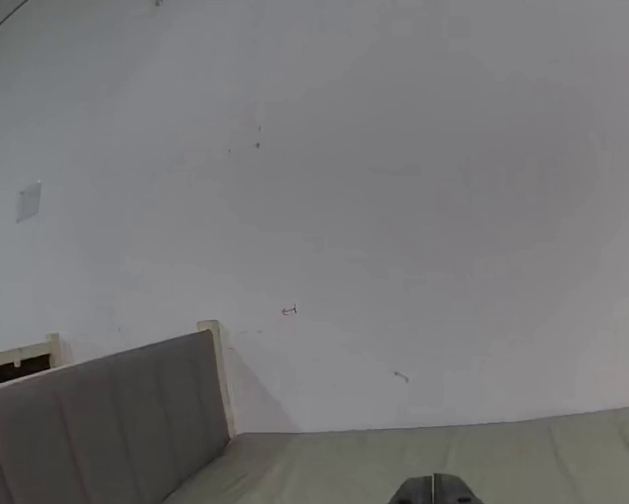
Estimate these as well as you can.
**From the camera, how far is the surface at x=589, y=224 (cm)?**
Approx. 93.6 cm

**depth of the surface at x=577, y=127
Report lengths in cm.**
Approx. 96.5 cm

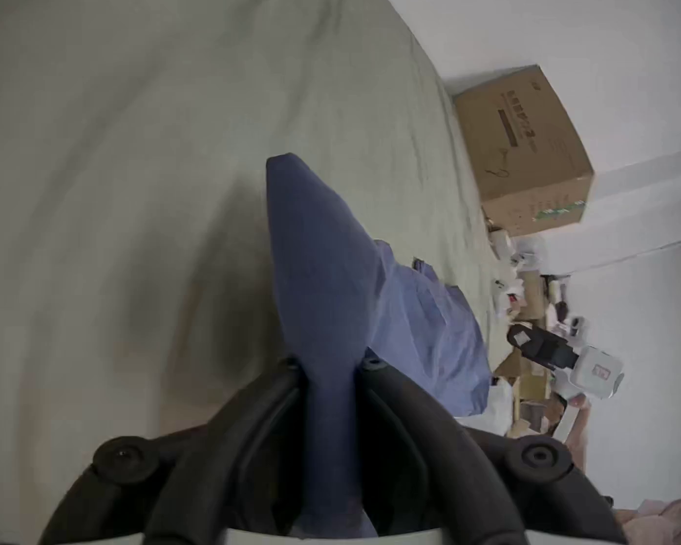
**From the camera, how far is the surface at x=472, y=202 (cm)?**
Approx. 76.9 cm

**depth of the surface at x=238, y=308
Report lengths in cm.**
Approx. 13.6 cm

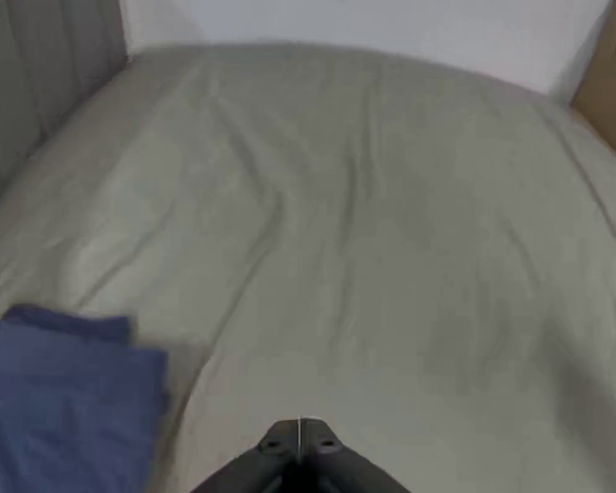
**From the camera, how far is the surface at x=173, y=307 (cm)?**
Approx. 31.9 cm

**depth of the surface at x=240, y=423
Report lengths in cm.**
Approx. 25.2 cm

